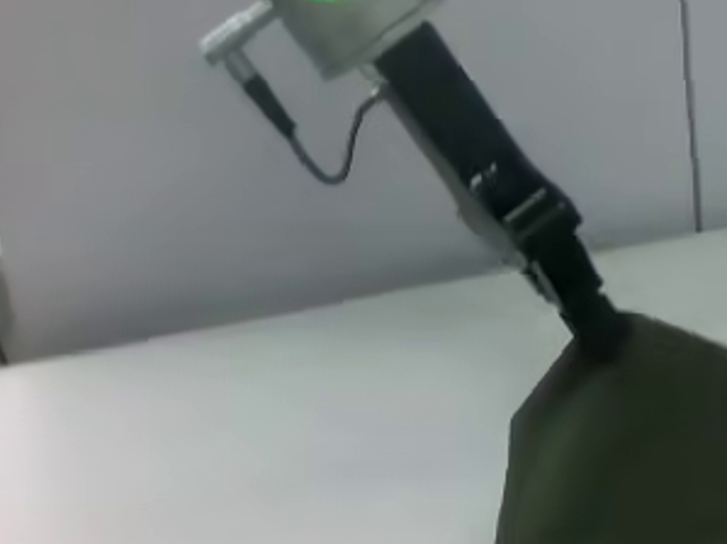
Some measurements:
Give an estimate of the distance between the surface at (x=477, y=477) and the surface at (x=584, y=421). Answer: 2.0 inches
How far do you reckon the surface at (x=348, y=78) is from the surface at (x=86, y=542)? Answer: 12.2 inches
I'd like the distance from the camera to the surface at (x=584, y=421). Answer: 23.8 inches
I'd like the distance from the camera to the surface at (x=674, y=197). Answer: 33.8 inches
The surface at (x=477, y=477) vs the surface at (x=348, y=78), which is nearer the lens? Answer: the surface at (x=477, y=477)
Say the depth of the surface at (x=667, y=6). Answer: 32.2 inches
Could you estimate how far the surface at (x=86, y=542) is from the camera? Answer: 24.0 inches
